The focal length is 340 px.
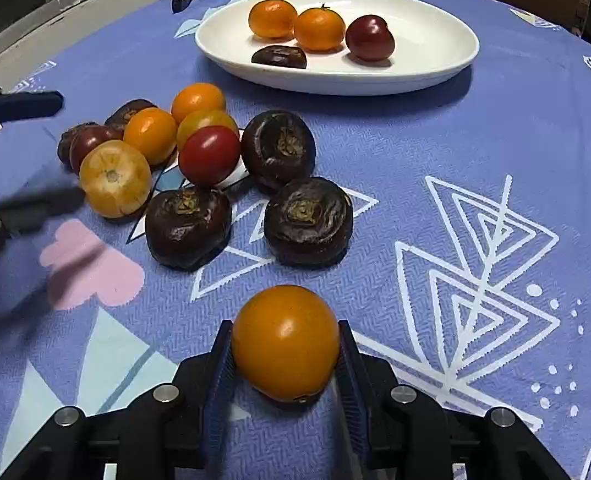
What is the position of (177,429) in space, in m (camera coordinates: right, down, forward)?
(-0.027, 0.044, 0.066)

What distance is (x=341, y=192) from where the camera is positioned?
0.148 metres

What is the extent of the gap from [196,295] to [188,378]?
65 mm

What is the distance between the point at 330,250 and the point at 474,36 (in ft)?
0.822

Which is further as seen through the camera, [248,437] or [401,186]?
[401,186]

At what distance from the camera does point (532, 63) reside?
0.269 meters

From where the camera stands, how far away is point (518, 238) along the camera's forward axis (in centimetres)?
15.1

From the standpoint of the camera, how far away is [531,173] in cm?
17.7

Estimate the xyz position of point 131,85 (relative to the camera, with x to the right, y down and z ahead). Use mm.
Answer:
(-160, -153, 280)

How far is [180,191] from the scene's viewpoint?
160 mm

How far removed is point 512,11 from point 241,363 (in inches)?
26.48

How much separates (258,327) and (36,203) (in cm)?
11.2

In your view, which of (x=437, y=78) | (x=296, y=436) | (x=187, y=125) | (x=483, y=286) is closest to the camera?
(x=296, y=436)

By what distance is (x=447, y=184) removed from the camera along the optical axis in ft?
0.577

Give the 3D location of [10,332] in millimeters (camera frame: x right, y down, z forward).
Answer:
(-158, 51, 134)

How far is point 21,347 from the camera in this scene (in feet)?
0.422

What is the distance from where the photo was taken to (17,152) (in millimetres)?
241

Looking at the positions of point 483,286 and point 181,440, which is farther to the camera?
point 483,286

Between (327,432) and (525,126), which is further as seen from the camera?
(525,126)

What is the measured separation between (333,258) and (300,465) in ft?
0.280

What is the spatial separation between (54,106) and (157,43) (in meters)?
0.253

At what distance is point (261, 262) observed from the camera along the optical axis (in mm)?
155

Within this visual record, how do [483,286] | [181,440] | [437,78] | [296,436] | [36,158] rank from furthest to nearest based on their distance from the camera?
1. [36,158]
2. [437,78]
3. [483,286]
4. [296,436]
5. [181,440]
